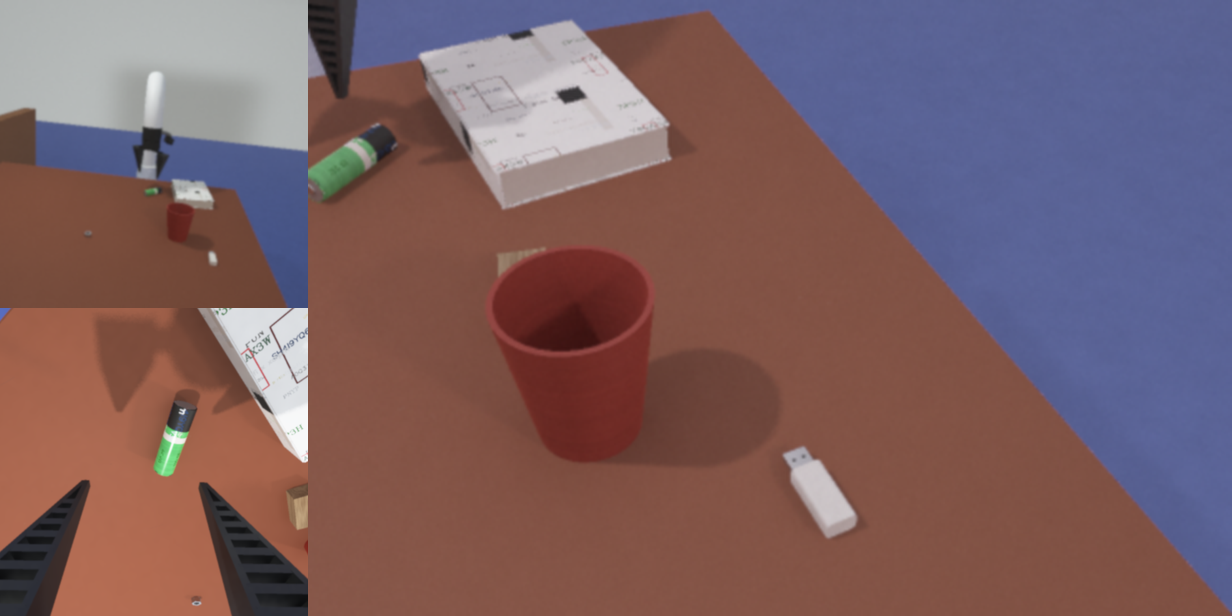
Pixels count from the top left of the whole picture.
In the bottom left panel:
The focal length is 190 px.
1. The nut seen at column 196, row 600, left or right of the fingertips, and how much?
9.3 cm right
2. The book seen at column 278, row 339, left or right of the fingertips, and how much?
8.4 cm right
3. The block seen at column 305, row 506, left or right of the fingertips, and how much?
18.2 cm right
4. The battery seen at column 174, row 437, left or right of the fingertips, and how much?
2.5 cm right
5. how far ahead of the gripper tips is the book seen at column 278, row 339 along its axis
approx. 3.7 cm
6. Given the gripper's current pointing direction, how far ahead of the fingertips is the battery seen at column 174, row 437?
approx. 4.5 cm
